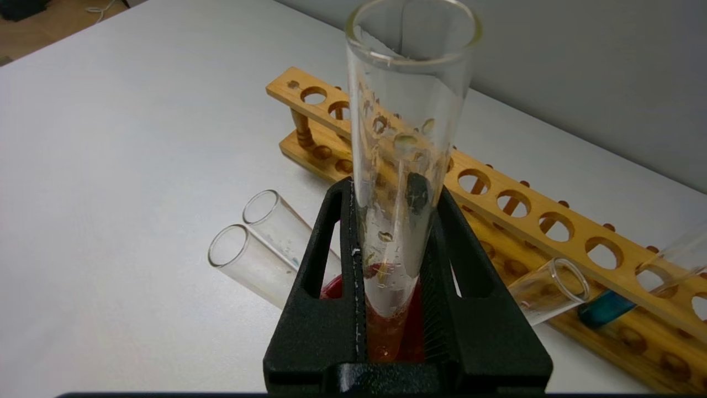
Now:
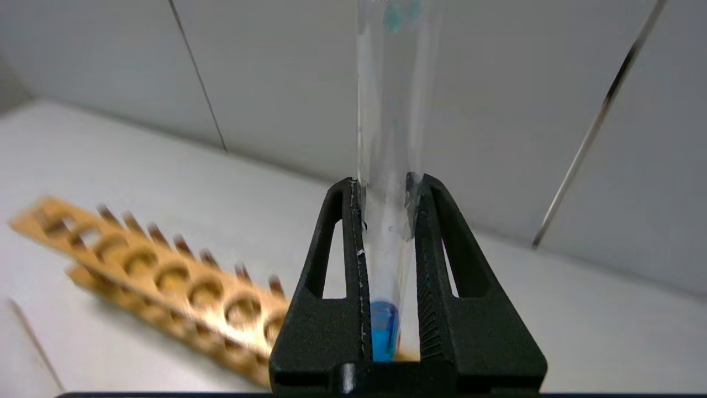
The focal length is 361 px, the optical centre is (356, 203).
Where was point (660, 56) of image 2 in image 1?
out of view
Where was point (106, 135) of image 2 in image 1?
[276, 16]
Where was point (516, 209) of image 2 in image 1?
out of view
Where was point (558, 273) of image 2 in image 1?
out of view
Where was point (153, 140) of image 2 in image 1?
[323, 28]
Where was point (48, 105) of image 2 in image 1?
out of view
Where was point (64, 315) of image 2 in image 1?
[280, 179]
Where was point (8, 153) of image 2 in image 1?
[189, 20]
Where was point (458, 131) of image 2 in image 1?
out of view
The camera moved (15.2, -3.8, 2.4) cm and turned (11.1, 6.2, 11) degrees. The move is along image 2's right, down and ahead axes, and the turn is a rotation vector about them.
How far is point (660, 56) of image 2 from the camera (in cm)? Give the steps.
Same point in image 1: out of view, so can't triangulate
Estimated depth ≈ 21.3 cm
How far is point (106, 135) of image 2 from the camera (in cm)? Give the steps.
Same point in image 1: (276, 16)
Lens distortion: small
Without the rotation = (276, 16) rotated by (-11.1, -6.2, -11) degrees = (215, 114)
Parallax in x = 215 - 106 = 109 px
Pixels from centre = 215 - 356 = -141 px
Depth = (focal length × move right - pixels from centre × move ahead) / parallax = (361 × 15.2 - (-141) × 2.4) / 109 = (5487.2 - (-338.4)) / 109 = 5825.6 / 109 = 53.4 cm
